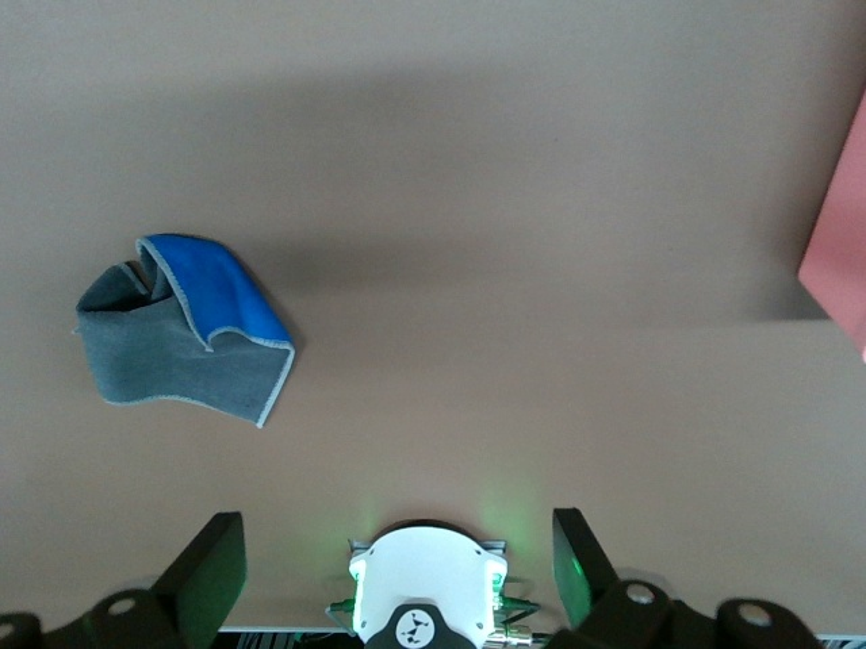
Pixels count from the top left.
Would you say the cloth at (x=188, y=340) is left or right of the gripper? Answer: Left
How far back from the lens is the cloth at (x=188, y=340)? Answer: 44.7 centimetres
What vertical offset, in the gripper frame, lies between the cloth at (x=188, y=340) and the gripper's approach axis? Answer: Up: 1.5 centimetres
